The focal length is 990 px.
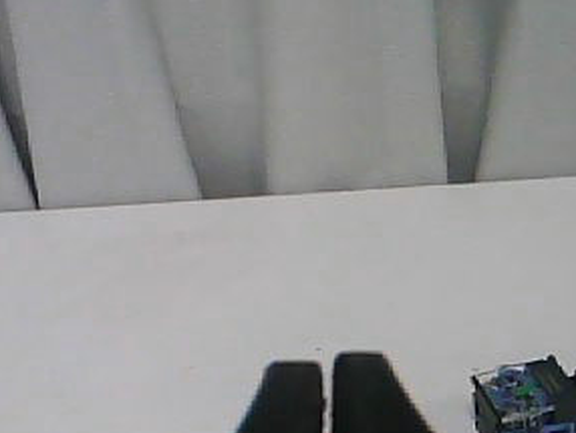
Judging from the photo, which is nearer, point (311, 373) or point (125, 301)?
point (311, 373)

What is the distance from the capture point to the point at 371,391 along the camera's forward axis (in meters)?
0.11

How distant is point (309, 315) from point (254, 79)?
0.528 ft

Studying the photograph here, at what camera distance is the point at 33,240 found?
68.5 cm

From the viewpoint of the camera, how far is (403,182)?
2.126 feet

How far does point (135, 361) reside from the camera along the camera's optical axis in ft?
1.76

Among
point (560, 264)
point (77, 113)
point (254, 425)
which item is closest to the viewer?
point (254, 425)

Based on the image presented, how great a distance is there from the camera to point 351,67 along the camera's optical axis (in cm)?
60.5

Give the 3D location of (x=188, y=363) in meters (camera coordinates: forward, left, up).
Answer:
(0.529, 0.052, -0.078)

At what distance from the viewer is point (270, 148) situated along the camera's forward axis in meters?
0.64

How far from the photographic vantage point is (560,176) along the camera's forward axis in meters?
0.65

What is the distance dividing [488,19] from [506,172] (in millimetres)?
104

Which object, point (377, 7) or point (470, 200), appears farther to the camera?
point (470, 200)

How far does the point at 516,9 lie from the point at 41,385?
0.34 m

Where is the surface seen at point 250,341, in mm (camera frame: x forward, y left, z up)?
(541, 20, -68)

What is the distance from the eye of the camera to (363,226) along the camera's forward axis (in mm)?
644

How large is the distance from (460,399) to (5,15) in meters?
0.35

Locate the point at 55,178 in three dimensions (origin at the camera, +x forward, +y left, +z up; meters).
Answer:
(0.642, 0.148, 0.025)

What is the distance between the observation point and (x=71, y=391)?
52.0 centimetres

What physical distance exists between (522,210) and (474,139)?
0.06 m

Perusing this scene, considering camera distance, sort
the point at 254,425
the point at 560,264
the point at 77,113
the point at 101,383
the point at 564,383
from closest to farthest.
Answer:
the point at 254,425, the point at 564,383, the point at 101,383, the point at 560,264, the point at 77,113

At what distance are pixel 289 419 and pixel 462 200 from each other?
567 mm

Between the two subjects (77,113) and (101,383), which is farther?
(77,113)
